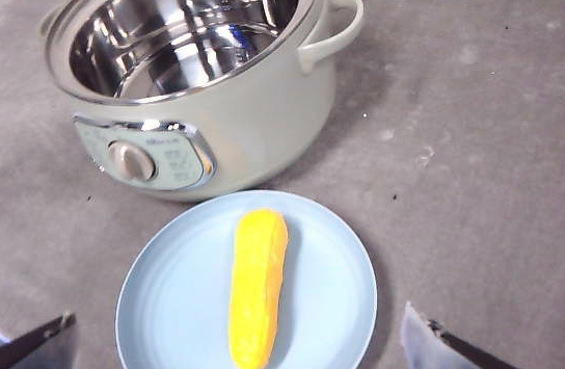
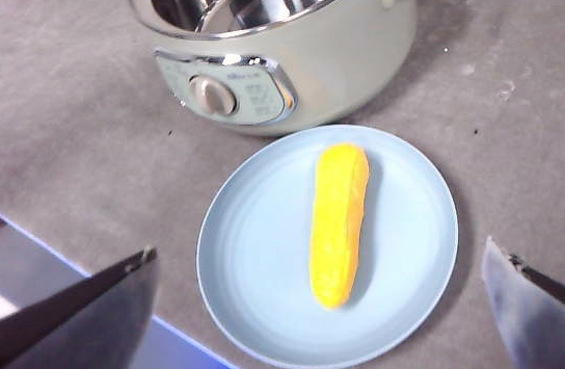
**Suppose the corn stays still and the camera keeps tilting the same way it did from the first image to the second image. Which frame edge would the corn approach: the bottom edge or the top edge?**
the top edge

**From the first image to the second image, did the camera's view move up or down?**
down

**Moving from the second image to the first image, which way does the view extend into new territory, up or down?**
up

